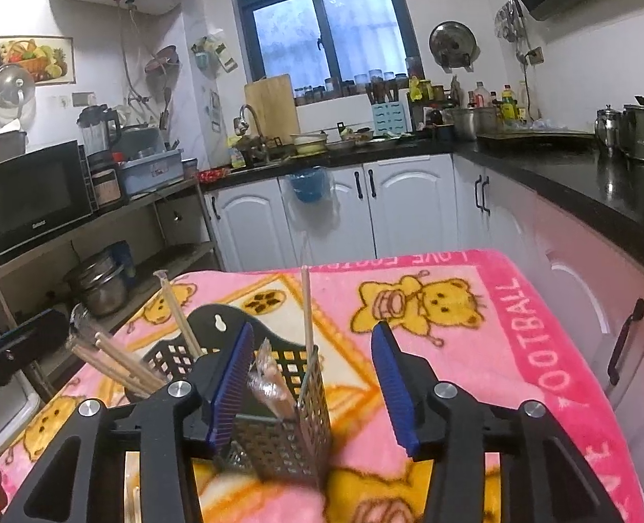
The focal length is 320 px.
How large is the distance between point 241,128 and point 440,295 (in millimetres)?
1480

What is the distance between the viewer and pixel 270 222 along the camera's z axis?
1.556 meters

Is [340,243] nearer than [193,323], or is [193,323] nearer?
[193,323]

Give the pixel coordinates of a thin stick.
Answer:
[307,315]

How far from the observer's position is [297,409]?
0.196 m

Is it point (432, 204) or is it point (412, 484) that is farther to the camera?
point (432, 204)

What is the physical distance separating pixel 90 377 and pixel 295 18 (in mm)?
2275

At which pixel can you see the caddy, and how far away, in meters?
[314, 426], 0.231 meters

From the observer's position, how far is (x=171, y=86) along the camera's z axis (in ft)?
5.182

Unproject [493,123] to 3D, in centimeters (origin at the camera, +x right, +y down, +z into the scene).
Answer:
(77.6, -61.1, 115.7)

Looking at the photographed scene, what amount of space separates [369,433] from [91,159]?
4.087 feet

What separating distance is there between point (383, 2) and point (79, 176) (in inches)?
79.37

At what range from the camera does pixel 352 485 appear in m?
0.231

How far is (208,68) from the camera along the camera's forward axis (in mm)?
1692

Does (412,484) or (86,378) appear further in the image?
(86,378)

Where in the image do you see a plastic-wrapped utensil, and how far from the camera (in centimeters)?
(272, 384), 14.7 centimeters

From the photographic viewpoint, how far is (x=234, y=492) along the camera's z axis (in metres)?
0.234

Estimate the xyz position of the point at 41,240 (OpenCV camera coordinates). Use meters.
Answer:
(-0.838, -0.056, 0.660)

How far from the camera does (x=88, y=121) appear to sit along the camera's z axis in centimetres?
88.7

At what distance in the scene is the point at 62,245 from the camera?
3.391ft
